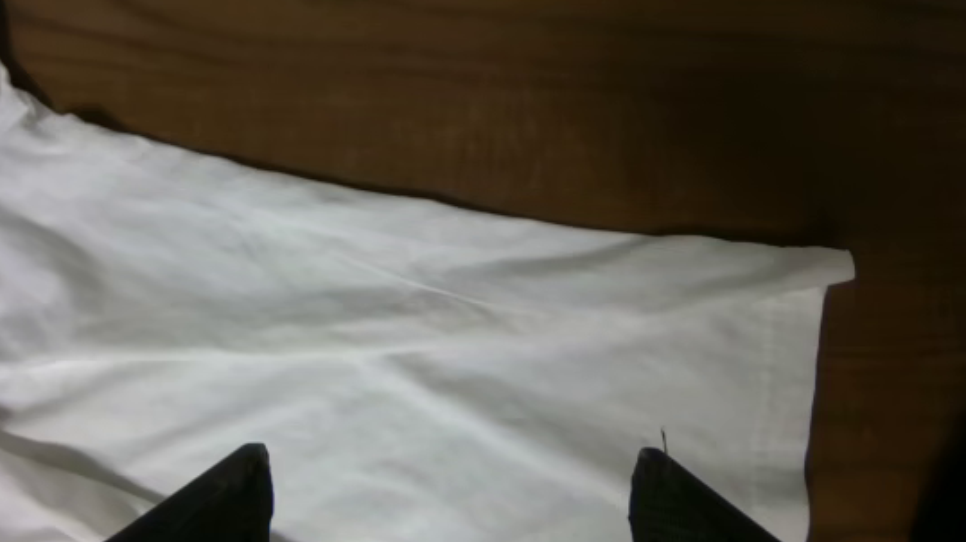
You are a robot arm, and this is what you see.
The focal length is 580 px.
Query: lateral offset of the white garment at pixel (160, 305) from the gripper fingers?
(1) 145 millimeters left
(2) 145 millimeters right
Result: 1
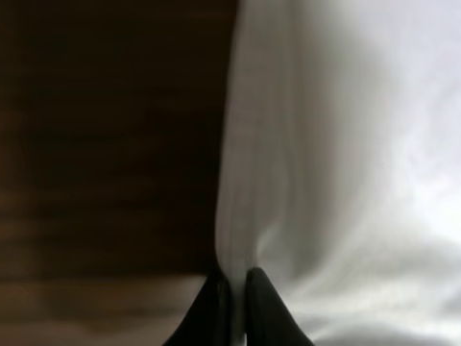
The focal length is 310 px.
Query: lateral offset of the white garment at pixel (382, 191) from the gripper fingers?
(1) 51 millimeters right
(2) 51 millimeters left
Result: 1
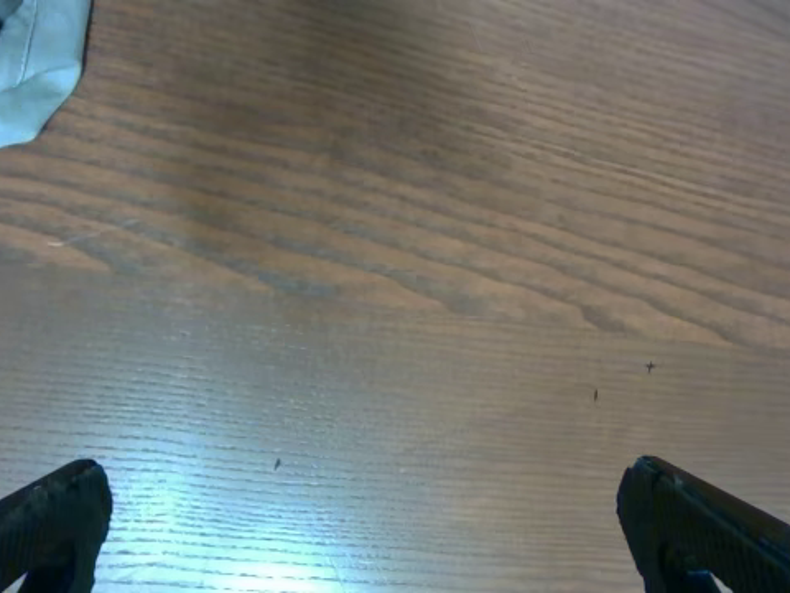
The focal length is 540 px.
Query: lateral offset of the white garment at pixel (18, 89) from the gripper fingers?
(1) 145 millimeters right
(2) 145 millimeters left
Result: 2
